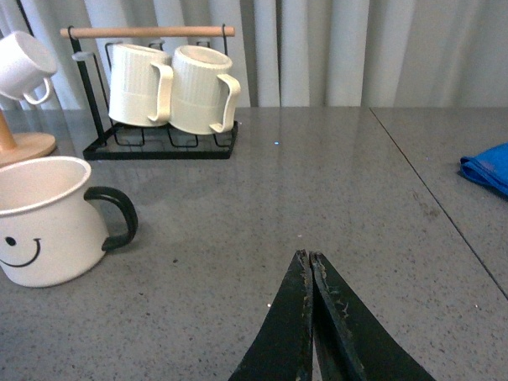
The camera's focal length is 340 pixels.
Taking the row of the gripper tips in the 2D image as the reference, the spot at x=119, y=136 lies above it.
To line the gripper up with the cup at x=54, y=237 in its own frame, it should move 18.2 cm to the left and 10.2 cm down.
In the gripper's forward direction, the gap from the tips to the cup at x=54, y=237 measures 13.4 cm.
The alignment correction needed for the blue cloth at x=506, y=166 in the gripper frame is 29.7 cm to the right and 12.6 cm down.
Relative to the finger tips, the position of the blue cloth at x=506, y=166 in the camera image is higher.
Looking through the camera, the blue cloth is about 42.7 cm away.
